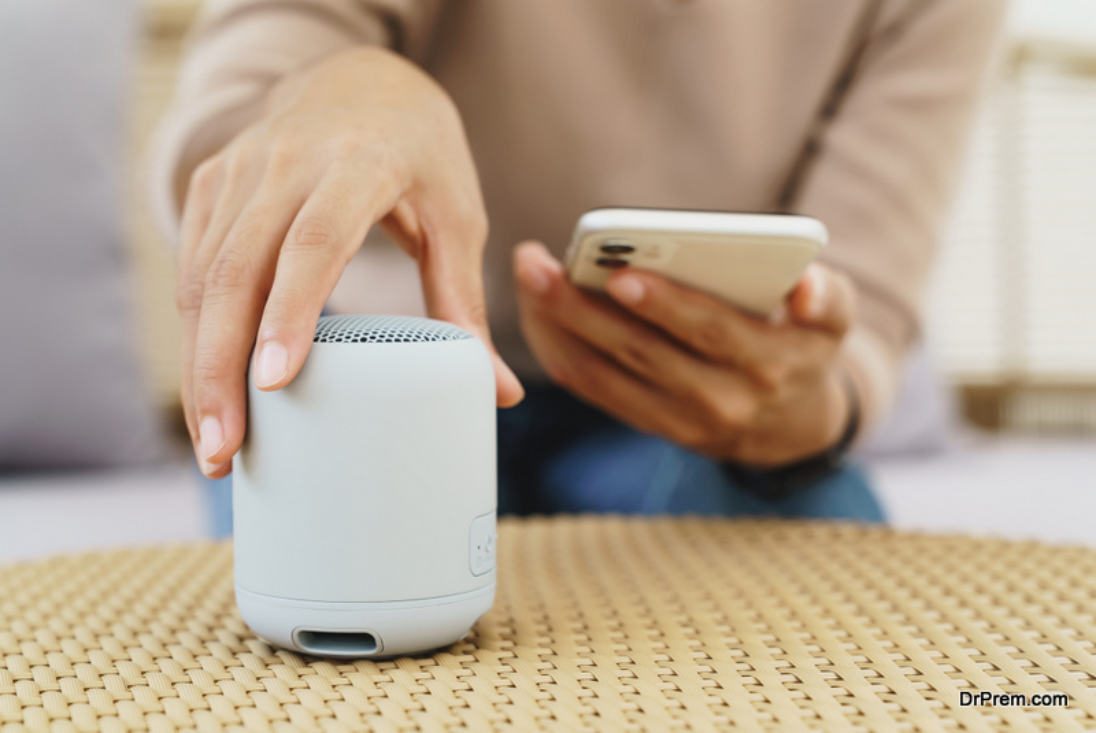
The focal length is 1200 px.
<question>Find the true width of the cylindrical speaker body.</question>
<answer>7.2 centimeters</answer>
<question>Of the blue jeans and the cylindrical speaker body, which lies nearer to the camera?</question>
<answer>the cylindrical speaker body</answer>
